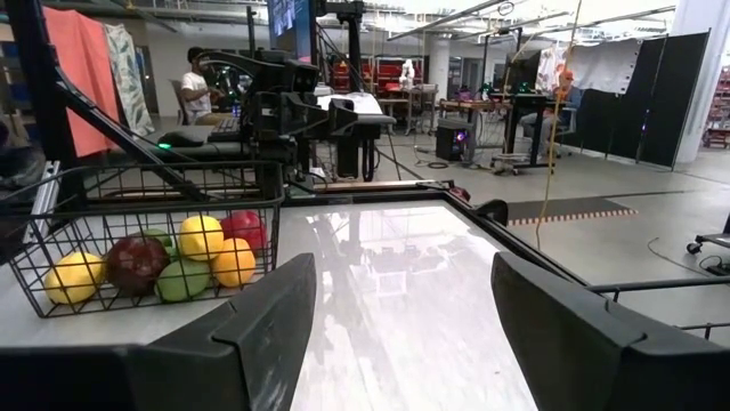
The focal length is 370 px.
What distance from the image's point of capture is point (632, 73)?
4.375 m

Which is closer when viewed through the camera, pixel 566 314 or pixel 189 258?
pixel 566 314

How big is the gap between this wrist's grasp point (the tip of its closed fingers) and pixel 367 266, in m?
0.409

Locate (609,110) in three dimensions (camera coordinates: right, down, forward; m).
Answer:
(3.031, -1.231, 4.621)

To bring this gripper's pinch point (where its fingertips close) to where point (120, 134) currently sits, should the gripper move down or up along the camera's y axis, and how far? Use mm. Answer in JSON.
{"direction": "up", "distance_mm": 148}

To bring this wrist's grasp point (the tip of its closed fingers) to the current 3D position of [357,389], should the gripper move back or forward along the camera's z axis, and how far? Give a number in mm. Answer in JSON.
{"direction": "forward", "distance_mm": 194}

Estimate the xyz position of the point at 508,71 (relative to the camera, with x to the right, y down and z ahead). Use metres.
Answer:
(1.661, -1.633, 4.404)

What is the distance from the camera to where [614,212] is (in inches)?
124.19

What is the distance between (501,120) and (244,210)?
15.948 ft

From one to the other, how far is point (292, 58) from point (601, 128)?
17.020 feet

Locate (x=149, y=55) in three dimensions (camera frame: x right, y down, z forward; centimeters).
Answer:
(-251.6, -174.6, 419.4)

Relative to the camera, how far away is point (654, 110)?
4.301 m

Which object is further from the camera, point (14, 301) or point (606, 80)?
point (606, 80)

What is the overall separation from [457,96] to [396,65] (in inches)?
36.56

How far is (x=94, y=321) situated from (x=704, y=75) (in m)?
5.556

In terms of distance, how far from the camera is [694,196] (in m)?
3.603

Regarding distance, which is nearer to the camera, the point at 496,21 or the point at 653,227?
the point at 653,227

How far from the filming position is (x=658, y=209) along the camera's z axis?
3231 millimetres

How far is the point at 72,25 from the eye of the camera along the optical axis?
320.8 centimetres

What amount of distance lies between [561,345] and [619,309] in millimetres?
13

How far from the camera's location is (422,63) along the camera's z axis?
187.09 inches

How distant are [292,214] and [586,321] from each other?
2.206 feet

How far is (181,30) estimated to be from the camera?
164.17 inches

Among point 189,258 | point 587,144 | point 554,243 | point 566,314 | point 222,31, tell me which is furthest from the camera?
point 587,144

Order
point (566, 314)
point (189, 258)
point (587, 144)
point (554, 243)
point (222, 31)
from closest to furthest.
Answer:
point (566, 314) → point (189, 258) → point (554, 243) → point (222, 31) → point (587, 144)

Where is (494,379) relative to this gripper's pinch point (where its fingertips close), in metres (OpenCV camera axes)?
(0.096, 0.128, 0.205)

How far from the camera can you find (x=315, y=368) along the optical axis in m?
0.326
